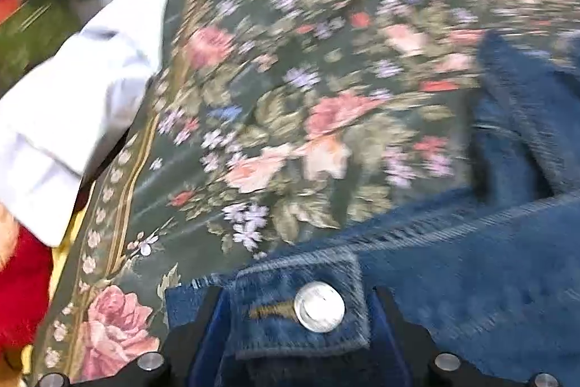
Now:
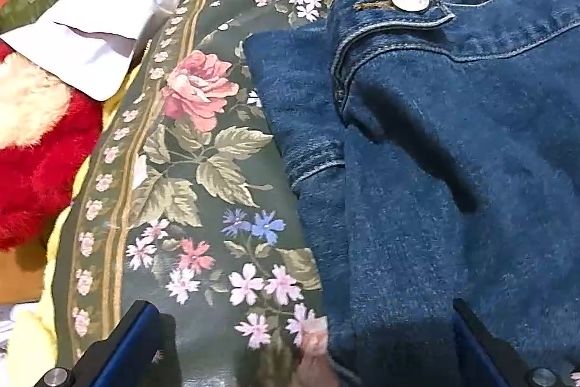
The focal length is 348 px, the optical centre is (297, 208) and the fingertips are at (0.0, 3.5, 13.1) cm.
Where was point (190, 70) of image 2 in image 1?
[108, 317]
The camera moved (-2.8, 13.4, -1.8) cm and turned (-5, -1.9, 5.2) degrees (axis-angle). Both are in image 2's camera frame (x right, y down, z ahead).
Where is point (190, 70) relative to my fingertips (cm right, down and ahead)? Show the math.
In image 1: (108, 317)
Lens distortion: too large to triangulate
Depth ≈ 18.7 cm
Right of the camera ≈ -6.3 cm
Down from the camera ≈ -8.1 cm
Offset = (right, down, depth) − fingertips = (-6.3, -8.1, 18.7) − (0.0, 3.5, 13.1) = (-6.3, -11.6, 5.6) cm
Between the fingers? no
